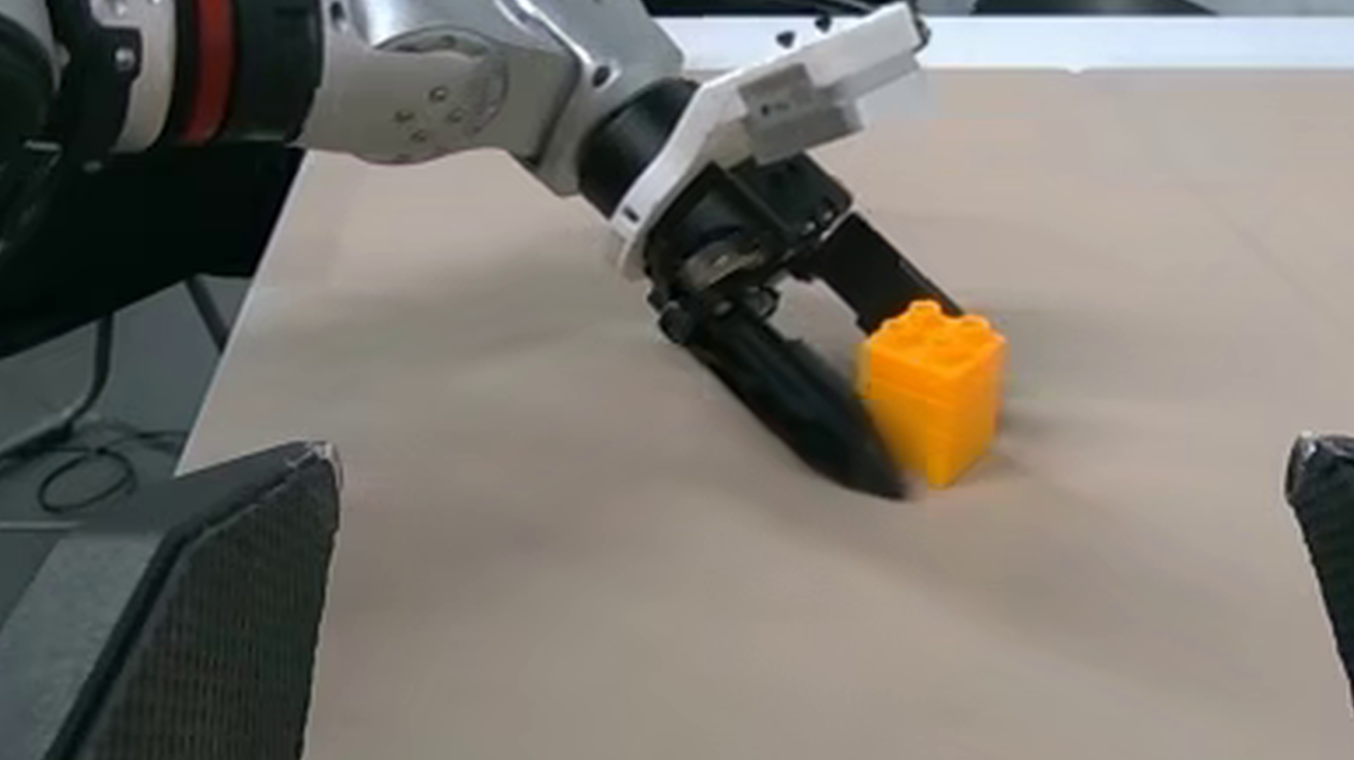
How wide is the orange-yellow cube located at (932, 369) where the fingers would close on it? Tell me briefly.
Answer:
The breadth of the orange-yellow cube located at (932, 369) is about 4.5 cm.
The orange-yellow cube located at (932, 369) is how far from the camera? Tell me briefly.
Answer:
The orange-yellow cube located at (932, 369) is at a depth of 37.0 cm.
